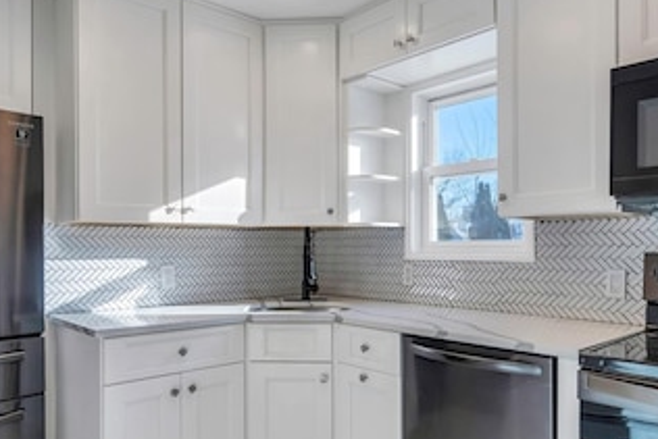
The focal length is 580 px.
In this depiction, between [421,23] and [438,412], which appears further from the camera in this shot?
[421,23]

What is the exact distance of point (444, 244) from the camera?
2.89 metres

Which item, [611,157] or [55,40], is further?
[55,40]

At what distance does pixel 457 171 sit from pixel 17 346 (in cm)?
209

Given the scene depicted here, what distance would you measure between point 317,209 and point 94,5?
131cm

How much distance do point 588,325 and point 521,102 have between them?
33.8 inches

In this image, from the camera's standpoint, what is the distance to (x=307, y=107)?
9.75 feet

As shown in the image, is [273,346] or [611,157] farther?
[273,346]

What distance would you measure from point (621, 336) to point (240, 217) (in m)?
1.76

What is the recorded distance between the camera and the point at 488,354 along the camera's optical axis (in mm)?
1901

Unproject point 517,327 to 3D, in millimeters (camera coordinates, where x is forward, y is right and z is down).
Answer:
(2072, 685, 395)

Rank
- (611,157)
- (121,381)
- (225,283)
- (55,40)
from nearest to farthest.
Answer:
(611,157) → (121,381) → (55,40) → (225,283)

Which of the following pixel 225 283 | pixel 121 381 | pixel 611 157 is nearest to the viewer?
pixel 611 157

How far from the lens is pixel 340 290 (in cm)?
336

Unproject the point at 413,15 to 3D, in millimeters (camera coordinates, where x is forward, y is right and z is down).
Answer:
(2562, 369, -878)

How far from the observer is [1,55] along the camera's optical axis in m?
2.48

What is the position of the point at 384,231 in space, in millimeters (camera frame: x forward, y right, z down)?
(3158, 304, 74)

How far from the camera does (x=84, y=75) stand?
242 centimetres

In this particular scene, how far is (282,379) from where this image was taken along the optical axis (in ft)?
8.25

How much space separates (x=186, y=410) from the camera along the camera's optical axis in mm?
2348

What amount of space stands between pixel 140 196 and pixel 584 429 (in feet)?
6.37

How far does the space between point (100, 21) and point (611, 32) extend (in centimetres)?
195

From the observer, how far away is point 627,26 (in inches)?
73.2
